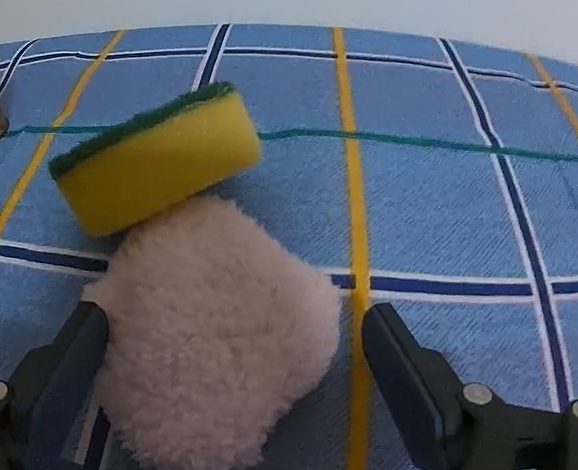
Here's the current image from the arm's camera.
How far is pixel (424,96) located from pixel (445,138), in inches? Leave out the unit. 1.5
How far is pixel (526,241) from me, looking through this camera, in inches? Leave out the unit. 6.8
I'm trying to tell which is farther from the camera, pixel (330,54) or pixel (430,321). pixel (330,54)
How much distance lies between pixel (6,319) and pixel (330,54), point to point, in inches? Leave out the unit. 9.6
